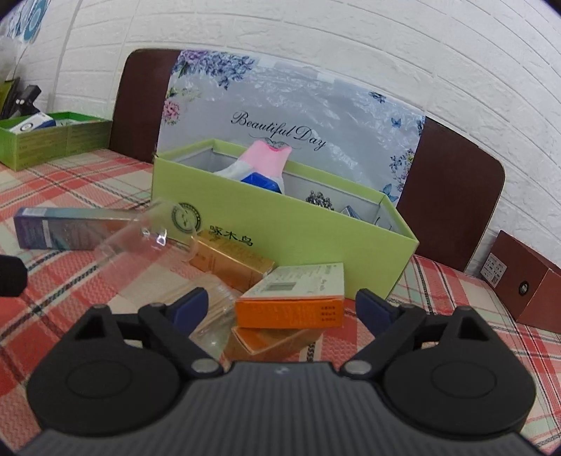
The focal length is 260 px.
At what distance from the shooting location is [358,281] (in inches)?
9.87

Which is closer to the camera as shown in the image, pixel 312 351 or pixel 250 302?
pixel 250 302

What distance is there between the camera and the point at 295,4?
35.2 centimetres

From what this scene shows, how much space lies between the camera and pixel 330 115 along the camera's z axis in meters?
0.396

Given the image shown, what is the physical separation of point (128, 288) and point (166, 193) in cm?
10.2

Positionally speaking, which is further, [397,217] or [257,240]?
[397,217]

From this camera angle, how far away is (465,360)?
0.159 ft

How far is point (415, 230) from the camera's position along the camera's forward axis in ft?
1.406

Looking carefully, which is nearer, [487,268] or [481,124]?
[481,124]

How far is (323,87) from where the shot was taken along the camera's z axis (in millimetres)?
383

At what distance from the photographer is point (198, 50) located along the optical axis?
15.80 inches

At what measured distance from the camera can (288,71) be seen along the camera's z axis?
0.384 meters

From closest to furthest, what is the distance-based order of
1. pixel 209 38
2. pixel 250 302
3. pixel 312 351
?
pixel 250 302, pixel 312 351, pixel 209 38

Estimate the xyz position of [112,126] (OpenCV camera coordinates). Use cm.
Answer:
(-39.7, -23.7, 48.7)

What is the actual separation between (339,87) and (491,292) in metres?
0.459

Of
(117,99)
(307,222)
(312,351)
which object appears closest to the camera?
(312,351)

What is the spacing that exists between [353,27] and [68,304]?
1.794 feet

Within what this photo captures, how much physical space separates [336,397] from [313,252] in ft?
0.653

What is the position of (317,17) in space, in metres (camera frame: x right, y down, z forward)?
(0.066, -0.377, 0.355)

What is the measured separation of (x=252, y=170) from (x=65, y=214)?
0.749 ft

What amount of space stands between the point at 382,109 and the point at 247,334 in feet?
1.286

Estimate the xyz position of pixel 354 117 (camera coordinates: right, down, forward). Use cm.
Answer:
(12.0, -17.9, 38.9)

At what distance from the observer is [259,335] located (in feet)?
0.499
